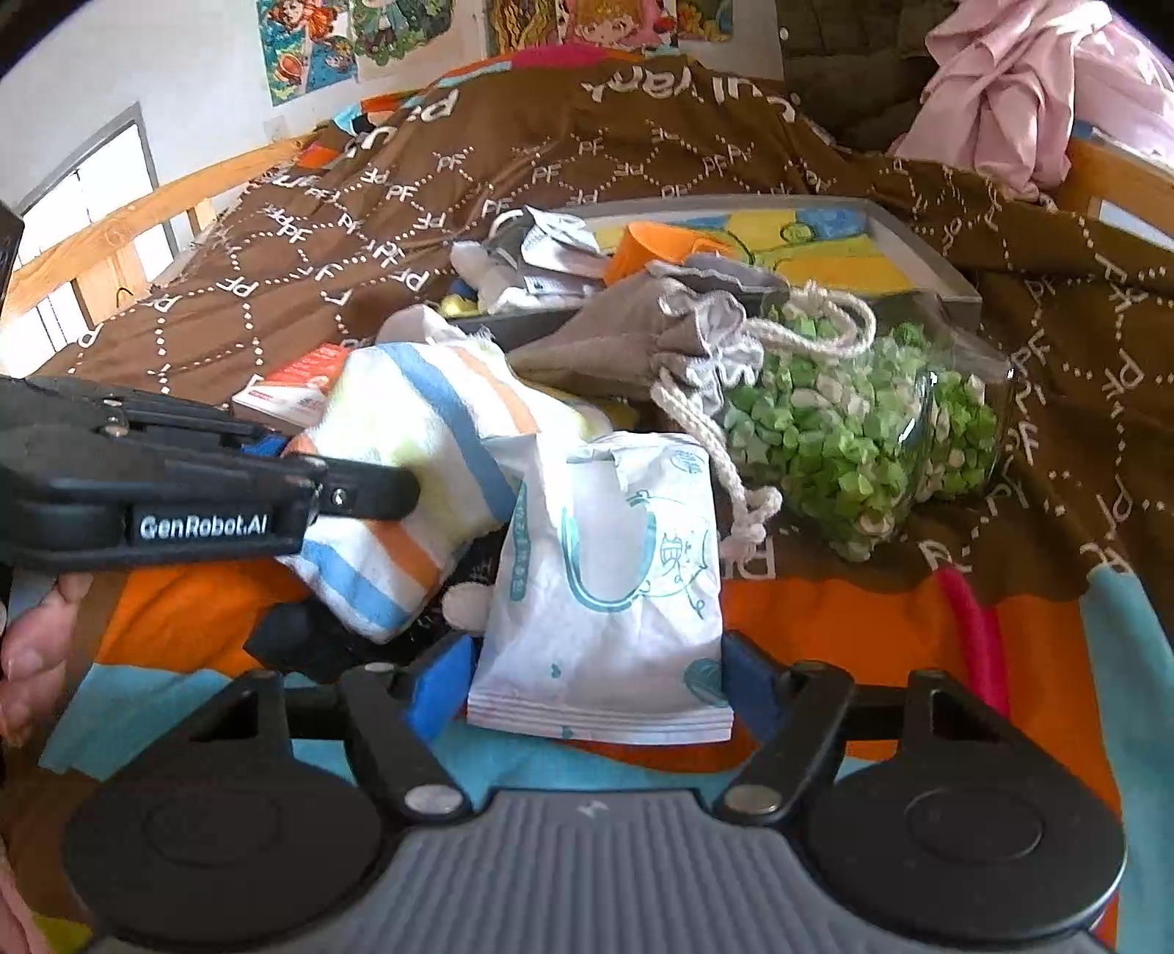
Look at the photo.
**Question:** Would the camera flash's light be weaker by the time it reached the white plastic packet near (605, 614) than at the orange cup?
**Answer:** no

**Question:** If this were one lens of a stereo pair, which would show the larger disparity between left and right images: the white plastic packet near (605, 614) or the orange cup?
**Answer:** the white plastic packet

